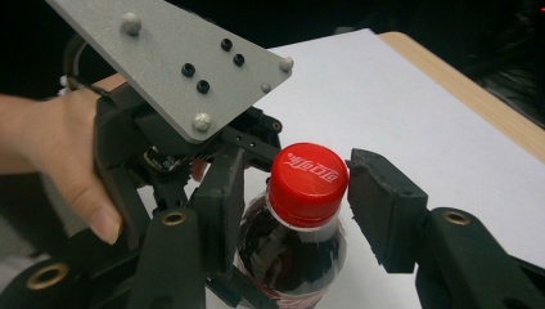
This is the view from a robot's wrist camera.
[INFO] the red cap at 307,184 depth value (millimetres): 109
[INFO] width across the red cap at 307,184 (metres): 0.03
